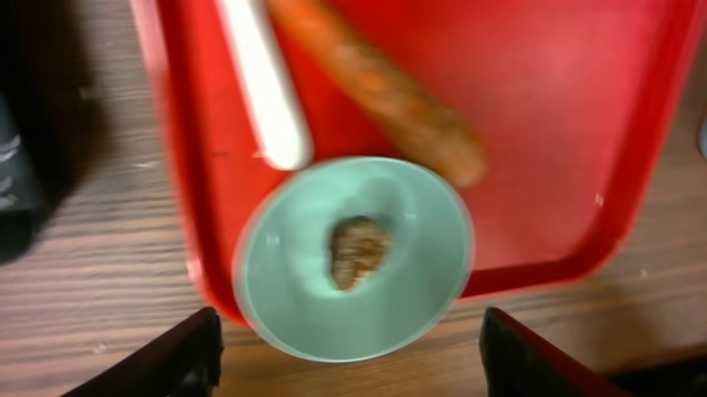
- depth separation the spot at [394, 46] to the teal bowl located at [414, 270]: 4 cm
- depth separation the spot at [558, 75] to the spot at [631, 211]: 4 cm
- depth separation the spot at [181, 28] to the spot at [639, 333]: 18 cm
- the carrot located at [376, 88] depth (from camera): 17 cm
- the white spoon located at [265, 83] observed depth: 17 cm
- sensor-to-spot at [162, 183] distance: 19 cm
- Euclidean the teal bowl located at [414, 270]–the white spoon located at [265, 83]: 14 cm
